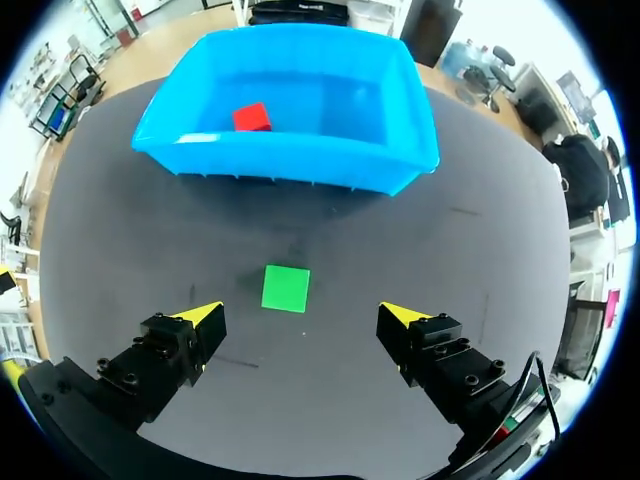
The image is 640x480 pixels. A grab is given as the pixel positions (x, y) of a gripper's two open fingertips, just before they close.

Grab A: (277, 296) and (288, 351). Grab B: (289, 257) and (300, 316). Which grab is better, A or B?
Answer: B

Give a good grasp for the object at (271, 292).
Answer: [[256, 284], [322, 290]]

